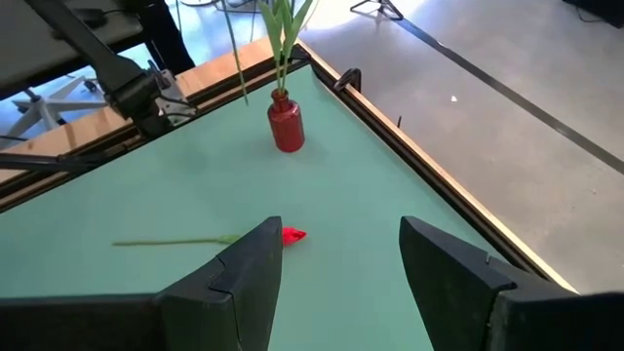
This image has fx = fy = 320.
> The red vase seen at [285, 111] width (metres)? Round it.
I'd say 0.06 m.
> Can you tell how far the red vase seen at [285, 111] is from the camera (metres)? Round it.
Somewhere near 0.55 m.
